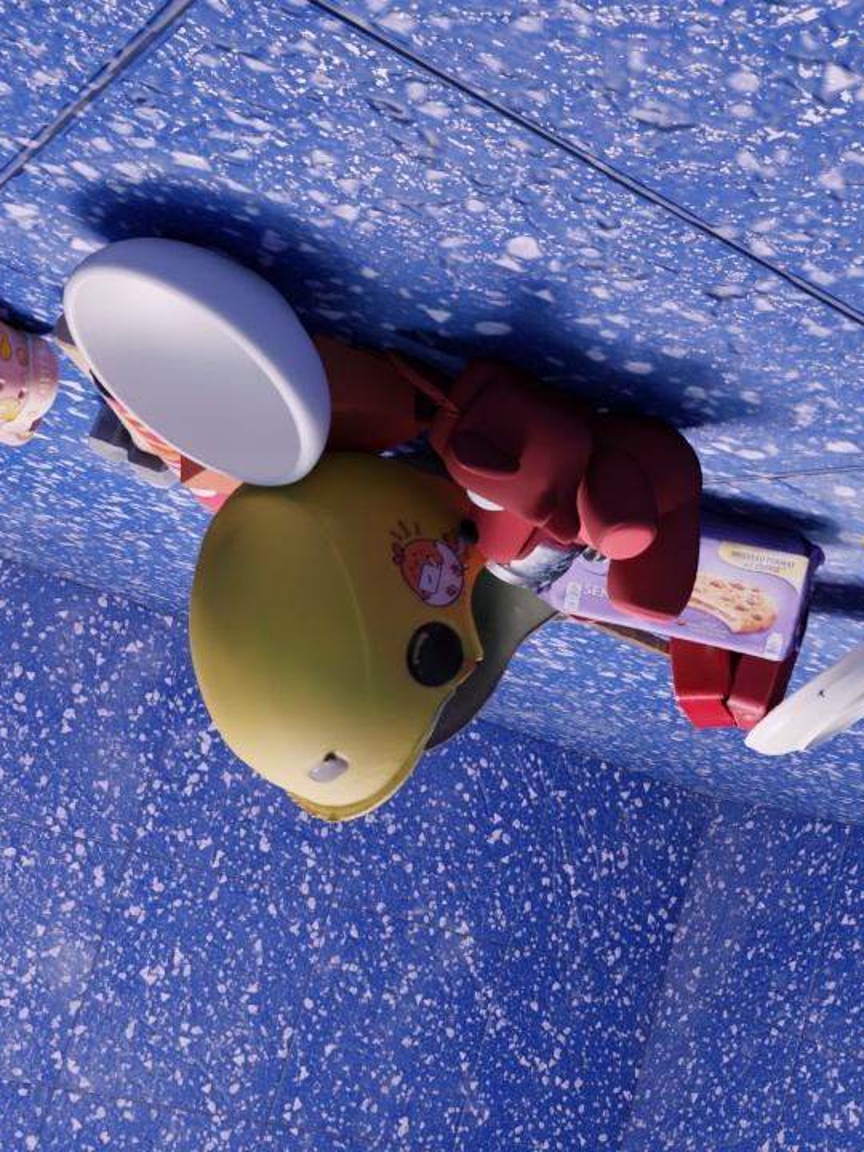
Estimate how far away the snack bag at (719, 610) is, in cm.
108.7
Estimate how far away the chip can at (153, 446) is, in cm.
110.6
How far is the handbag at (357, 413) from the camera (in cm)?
99.5
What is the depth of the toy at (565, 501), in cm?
88.5
